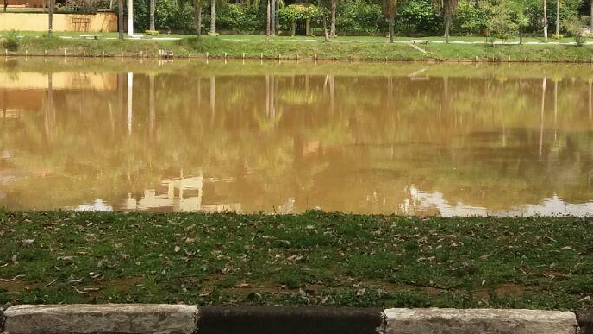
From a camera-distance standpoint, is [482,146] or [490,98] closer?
[482,146]

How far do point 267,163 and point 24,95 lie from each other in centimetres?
1566

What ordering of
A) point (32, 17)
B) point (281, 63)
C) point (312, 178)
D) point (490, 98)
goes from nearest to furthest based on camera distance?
point (312, 178) < point (490, 98) < point (281, 63) < point (32, 17)

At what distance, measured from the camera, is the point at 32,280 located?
24.7ft

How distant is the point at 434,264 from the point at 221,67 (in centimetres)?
3950

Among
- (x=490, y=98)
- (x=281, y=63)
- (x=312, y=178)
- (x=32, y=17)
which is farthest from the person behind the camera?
(x=32, y=17)

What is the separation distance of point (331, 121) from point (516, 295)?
62.8ft

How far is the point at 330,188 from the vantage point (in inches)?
644

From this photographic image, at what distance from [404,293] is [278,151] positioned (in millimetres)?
13283

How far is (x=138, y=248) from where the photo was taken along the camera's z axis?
854 cm

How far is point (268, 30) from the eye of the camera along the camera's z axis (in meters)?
63.3

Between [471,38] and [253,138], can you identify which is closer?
[253,138]

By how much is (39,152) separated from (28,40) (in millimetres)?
35352

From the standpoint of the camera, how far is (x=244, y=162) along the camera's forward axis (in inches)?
739

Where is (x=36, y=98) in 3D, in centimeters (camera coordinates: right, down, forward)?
(-806, -213, 3081)

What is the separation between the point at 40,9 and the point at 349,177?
2132 inches

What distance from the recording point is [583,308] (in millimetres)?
6765

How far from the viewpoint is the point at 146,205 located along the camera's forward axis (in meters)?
14.6

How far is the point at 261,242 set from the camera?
28.9ft

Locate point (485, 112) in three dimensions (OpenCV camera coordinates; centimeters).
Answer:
(566, -162, 2922)

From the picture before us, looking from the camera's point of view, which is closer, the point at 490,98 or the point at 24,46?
the point at 490,98

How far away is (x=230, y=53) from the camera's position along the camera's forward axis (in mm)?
53549

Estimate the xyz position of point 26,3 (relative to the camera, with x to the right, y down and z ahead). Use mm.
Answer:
(-18832, -11440, 68630)
